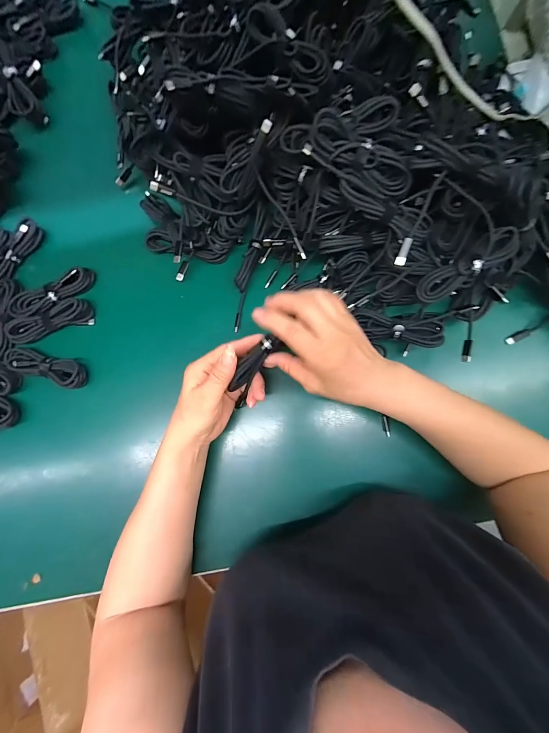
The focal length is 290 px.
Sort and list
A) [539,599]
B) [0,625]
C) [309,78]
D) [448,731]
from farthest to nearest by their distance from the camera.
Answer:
[0,625], [309,78], [539,599], [448,731]

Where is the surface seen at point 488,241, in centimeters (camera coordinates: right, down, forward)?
(21.7, -12.7, 29.8)

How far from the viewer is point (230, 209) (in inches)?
14.57

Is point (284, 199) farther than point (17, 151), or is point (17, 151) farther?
point (17, 151)

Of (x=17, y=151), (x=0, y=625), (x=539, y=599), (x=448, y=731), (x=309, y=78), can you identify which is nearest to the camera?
(x=448, y=731)

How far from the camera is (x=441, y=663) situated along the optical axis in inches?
6.46

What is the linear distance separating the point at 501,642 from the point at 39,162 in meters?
0.719

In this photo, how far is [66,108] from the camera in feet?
1.470

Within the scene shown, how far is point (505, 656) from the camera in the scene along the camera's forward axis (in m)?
0.156

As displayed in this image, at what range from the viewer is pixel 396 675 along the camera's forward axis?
0.168m

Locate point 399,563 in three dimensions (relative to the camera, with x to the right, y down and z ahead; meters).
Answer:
(0.097, 0.153, 0.229)

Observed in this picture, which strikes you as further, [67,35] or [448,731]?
[67,35]

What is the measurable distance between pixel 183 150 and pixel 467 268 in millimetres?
335

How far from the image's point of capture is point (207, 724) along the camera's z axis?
184 millimetres

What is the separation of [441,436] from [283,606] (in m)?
0.202

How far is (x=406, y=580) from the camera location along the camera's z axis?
214 mm

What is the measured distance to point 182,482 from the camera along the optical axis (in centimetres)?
31.0

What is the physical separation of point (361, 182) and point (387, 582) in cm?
35.8

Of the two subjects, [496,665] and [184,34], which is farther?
[184,34]

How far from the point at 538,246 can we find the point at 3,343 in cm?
67.3

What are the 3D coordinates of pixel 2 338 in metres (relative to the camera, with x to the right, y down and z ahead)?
(-0.366, -0.038, 0.395)

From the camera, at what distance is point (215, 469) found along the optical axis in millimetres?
410

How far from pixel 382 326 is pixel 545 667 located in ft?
0.930
